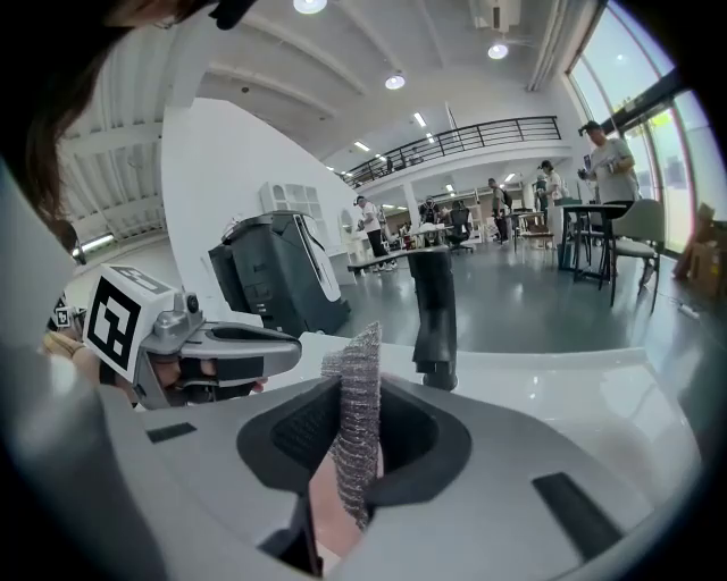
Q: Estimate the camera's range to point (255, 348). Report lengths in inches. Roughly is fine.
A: 5 inches
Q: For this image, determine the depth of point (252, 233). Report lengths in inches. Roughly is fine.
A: 39 inches
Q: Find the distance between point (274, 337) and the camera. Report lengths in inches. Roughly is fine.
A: 6 inches
